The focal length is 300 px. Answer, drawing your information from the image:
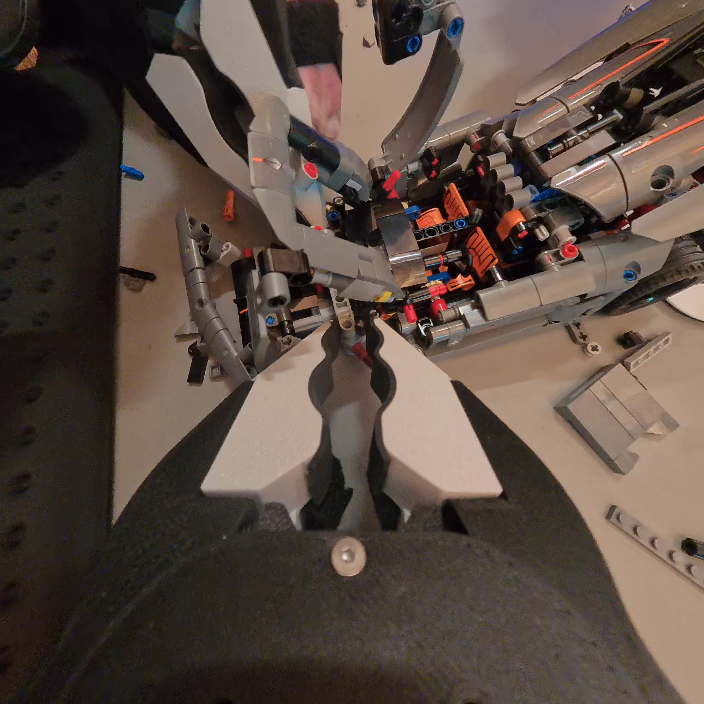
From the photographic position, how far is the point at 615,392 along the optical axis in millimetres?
153

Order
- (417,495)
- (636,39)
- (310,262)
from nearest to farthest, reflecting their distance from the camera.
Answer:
(417,495) → (310,262) → (636,39)

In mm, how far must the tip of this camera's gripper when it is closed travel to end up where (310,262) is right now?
54

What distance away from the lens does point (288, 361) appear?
0.10 meters

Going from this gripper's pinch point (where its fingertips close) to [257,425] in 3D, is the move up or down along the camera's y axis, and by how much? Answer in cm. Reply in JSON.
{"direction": "down", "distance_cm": 3.4}

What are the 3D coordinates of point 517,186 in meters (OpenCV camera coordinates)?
(0.074, -0.074, 0.132)

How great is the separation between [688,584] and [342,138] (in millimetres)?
329

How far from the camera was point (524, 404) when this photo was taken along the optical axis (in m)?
0.16

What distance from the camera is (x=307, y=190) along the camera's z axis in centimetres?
14.3

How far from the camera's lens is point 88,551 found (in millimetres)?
137

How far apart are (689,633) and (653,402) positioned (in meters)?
0.10

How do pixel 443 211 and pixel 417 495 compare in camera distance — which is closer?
pixel 417 495

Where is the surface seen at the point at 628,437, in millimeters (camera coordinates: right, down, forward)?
(138, 43, 147)

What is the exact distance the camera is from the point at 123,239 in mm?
207

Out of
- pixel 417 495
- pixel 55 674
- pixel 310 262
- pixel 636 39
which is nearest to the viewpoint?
pixel 55 674

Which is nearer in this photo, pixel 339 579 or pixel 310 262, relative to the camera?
pixel 339 579

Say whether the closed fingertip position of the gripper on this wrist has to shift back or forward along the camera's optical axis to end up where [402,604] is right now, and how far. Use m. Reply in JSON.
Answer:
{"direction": "back", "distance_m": 0.108}

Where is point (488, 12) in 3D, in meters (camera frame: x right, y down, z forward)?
(0.127, -0.315, 0.273)

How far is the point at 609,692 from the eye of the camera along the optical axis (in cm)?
3.7

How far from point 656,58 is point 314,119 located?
14.3 centimetres

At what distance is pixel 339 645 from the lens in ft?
0.13

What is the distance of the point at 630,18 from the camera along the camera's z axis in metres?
0.13

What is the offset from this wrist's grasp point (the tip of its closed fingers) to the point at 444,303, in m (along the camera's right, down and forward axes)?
(0.045, -0.009, -0.007)

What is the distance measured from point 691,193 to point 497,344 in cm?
9.3

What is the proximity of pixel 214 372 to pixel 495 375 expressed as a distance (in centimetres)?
16.2

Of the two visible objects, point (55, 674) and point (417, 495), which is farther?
point (417, 495)
